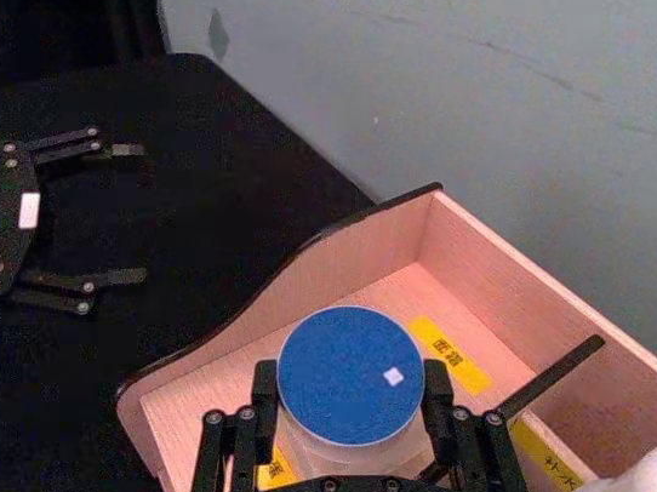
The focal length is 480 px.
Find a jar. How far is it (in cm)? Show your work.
Position in the image: (346, 379)
Edge pixels: (281, 395), (423, 386)
Size in the image = √((423 - 281)² + (395 - 386)²) = 142 px
True size ≈ 4.5 cm
Distance = focal length · true size / size in the image = 480 · 4.5 / 142 = 15.2 cm
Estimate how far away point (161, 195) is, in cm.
46.7
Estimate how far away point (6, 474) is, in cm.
27.2
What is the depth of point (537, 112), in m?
0.295
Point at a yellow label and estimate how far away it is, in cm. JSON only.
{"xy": [451, 350], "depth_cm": 24.7}
